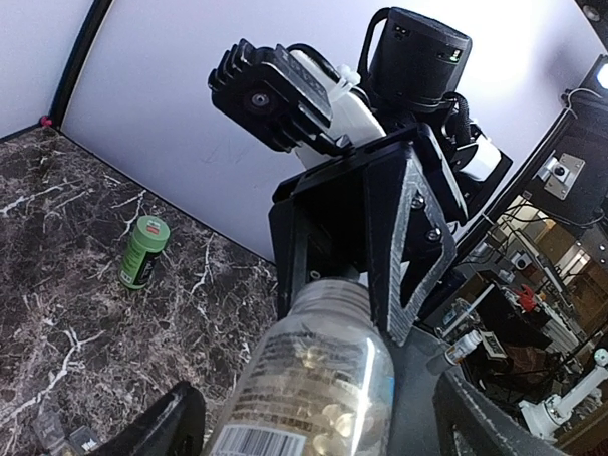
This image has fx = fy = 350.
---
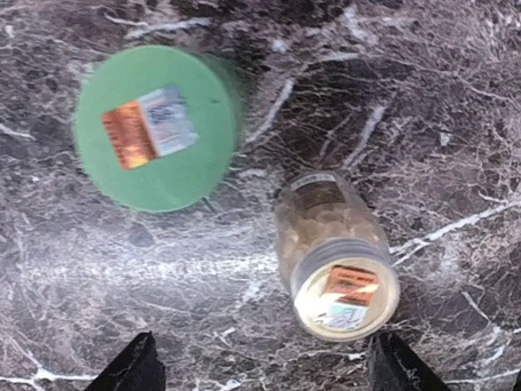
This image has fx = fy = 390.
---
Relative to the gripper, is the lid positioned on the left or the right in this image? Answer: Left
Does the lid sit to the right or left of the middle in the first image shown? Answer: Left
